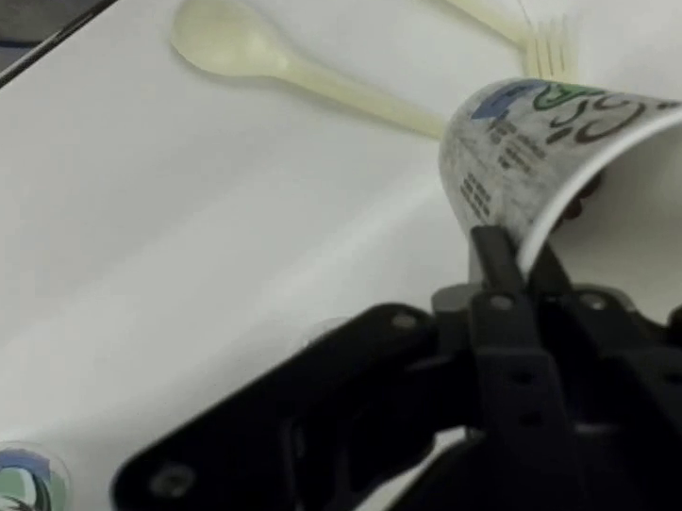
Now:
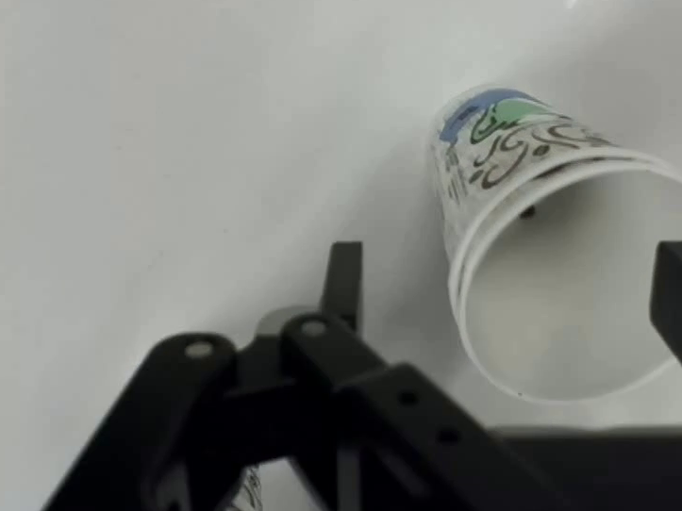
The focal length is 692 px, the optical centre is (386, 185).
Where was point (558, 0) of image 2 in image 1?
[429, 276]
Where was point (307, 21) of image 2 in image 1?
[237, 229]
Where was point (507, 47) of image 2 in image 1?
[381, 296]
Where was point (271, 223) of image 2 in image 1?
[145, 369]
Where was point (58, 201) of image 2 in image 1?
out of view
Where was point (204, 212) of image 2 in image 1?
[93, 342]
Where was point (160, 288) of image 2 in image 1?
[28, 392]
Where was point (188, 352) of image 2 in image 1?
on the gripper
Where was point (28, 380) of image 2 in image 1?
out of view
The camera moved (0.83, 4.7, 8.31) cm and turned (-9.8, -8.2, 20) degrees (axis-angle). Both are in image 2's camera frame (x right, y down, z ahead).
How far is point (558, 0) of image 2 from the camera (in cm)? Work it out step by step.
In image 1: (429, 276)
Lens distortion: small
With the camera's turn undone = (429, 276) rotated by (9.8, 8.2, -20) degrees = (536, 122)
Disparity in y = 122 − 0 = 122 px
Pixels from centre = 122 − 185 = -63 px
Depth = (focal length × move down − pixels from centre × move ahead) / disparity = (692 × 4.7 − (-63) × 8.31) / 122 = (3252.4 − (-523.53)) / 122 = 3775.93 / 122 = 31.0 cm
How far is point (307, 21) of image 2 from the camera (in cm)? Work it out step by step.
In image 1: (237, 229)
Lens distortion: small
With the camera's turn undone = (237, 229) rotated by (9.8, 8.2, -20) degrees = (340, 143)
Disparity in y = 143 − 21 = 122 px
Pixels from centre = 143 − 185 = -42 px
Depth = (focal length × move down − pixels from centre × move ahead) / disparity = (692 × 4.7 − (-42) × 8.31) / 122 = (3252.4 − (-349.02)) / 122 = 3601.42 / 122 = 29.5 cm
